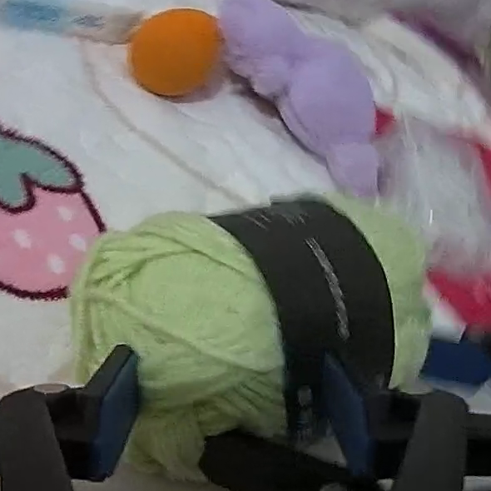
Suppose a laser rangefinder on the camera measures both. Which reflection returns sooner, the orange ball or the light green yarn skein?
the light green yarn skein
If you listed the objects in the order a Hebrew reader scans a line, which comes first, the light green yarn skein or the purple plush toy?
the purple plush toy
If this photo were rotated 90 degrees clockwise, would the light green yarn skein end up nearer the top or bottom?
top
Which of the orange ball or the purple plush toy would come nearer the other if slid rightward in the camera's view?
the orange ball
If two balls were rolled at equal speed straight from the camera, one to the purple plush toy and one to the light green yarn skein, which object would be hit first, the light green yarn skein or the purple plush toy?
the light green yarn skein
